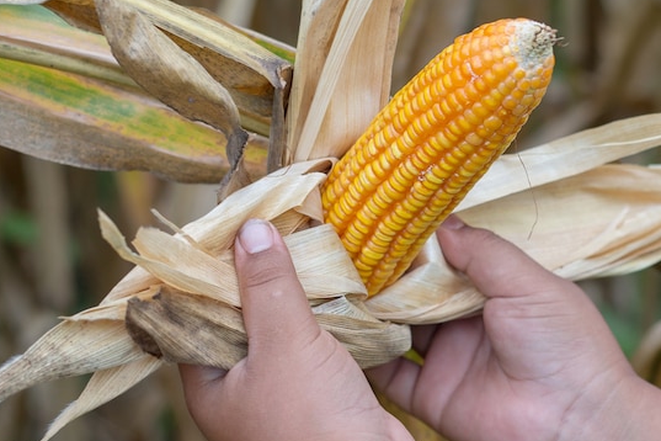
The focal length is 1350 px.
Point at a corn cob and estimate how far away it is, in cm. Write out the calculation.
Location: (435, 144)
Endpoints: (348, 250), (536, 24)
Size in the image = sqrt((536 - 348)^2 + (250 - 24)^2) = 294 px
Physical size: about 12.5 cm
Depth = focal length * physical size / size in the image = 1350 * 12.5 / 294 = 57.4 cm
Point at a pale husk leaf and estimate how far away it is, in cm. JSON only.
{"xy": [585, 152], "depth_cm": 67.2}
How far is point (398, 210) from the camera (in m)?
0.59
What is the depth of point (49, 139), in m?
0.63
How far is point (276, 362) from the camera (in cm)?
57.4
